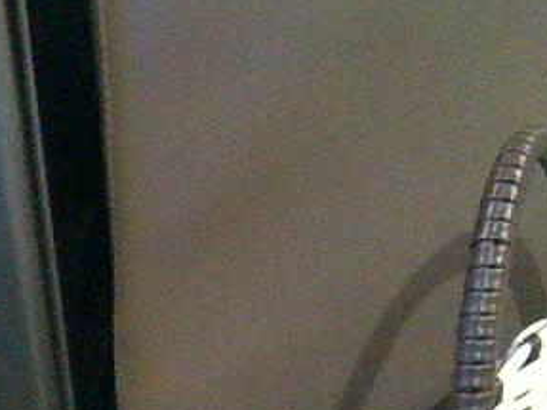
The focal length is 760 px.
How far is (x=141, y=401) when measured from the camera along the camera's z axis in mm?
365

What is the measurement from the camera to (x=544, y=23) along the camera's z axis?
30.5cm

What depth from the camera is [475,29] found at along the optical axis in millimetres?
303

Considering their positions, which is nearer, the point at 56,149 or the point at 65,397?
the point at 56,149

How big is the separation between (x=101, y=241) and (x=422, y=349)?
0.514 ft

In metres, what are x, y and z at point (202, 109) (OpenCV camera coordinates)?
(-0.029, -0.038, 0.306)

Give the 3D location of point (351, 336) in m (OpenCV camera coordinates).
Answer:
(0.035, 0.061, 0.355)

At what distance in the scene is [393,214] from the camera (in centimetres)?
33.2

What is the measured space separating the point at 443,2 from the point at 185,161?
11.3 centimetres

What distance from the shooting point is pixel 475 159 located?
0.33 metres

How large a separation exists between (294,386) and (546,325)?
12.5cm

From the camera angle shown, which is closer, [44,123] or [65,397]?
[44,123]

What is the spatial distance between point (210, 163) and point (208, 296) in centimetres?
6.4

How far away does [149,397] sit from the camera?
1.197 ft

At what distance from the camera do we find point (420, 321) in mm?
355

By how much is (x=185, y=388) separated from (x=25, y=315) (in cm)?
9.1

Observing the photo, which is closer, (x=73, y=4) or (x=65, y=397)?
(x=73, y=4)

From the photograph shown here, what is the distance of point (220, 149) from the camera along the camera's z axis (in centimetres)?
31.3

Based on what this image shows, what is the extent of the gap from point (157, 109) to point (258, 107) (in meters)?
0.04

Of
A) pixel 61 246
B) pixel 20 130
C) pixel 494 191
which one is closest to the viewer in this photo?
pixel 494 191

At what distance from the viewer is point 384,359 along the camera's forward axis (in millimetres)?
362

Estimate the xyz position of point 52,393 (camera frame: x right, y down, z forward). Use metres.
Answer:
(-0.101, 0.086, 0.332)

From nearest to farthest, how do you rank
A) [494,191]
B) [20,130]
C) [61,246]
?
[494,191] → [20,130] → [61,246]
